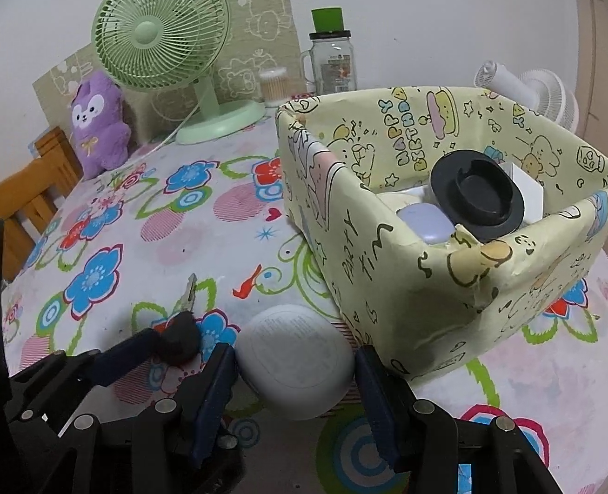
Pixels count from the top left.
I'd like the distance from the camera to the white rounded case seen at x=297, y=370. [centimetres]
10.3 cm from the camera.
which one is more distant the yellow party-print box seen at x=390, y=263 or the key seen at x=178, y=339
I think the key.
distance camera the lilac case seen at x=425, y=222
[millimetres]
Estimated at 173 mm.
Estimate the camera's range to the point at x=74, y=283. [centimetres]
Roughly 23.1 cm from the viewpoint.
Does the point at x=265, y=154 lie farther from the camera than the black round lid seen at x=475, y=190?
Yes
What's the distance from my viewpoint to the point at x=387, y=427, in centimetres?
Looks like 6.7 cm.
